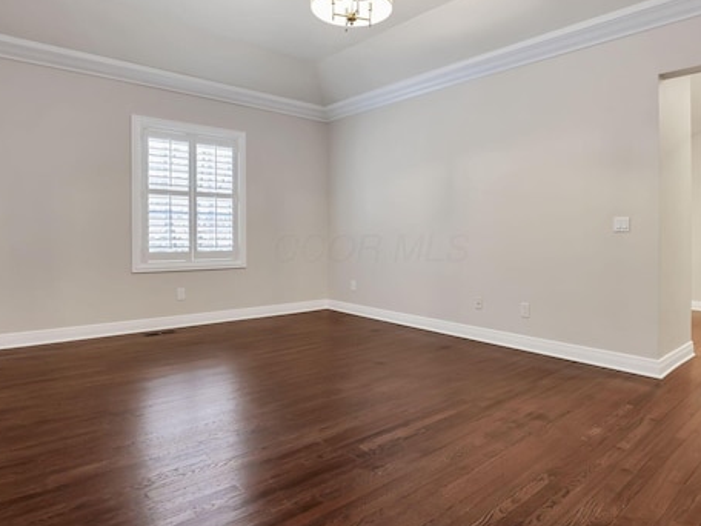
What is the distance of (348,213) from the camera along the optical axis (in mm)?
6213

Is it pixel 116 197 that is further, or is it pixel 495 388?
pixel 116 197

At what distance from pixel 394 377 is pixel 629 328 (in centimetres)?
191

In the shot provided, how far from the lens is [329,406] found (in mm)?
2910

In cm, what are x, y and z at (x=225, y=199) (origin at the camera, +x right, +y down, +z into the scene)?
(-155, -80, 562)

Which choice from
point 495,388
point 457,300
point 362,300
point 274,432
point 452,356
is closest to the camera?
point 274,432

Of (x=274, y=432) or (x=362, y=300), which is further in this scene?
(x=362, y=300)

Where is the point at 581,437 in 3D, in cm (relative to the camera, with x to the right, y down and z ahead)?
(126, 94, 241)

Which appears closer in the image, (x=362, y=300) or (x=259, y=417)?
(x=259, y=417)

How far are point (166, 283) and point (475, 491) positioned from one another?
14.0ft

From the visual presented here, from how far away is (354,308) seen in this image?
20.3 ft

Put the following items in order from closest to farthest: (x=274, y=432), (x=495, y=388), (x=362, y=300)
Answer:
1. (x=274, y=432)
2. (x=495, y=388)
3. (x=362, y=300)

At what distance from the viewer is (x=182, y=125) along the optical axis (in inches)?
206

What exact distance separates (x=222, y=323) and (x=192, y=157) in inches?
79.1

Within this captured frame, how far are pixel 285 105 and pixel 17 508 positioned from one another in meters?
5.10

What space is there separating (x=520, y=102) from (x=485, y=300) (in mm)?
1954

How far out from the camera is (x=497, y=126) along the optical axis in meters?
4.30

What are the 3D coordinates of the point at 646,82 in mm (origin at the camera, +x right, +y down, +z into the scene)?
(2253, -1374, 3263)

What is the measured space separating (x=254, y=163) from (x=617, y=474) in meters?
5.04

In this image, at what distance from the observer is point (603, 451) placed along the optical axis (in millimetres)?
2257

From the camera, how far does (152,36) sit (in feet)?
14.7

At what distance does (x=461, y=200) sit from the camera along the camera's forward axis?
4679 millimetres

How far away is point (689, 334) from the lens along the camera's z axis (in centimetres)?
389
